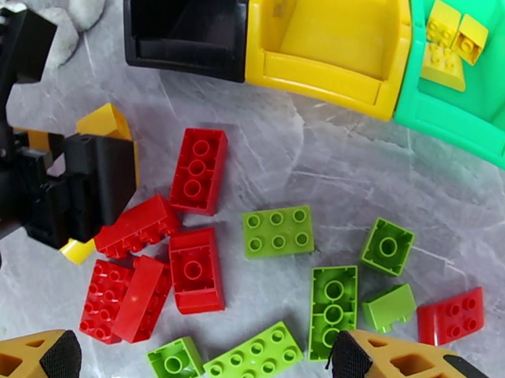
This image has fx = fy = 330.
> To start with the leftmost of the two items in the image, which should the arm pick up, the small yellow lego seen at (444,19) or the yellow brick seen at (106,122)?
the yellow brick
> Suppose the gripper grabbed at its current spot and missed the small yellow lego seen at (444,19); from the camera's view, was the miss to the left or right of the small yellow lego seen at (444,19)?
left
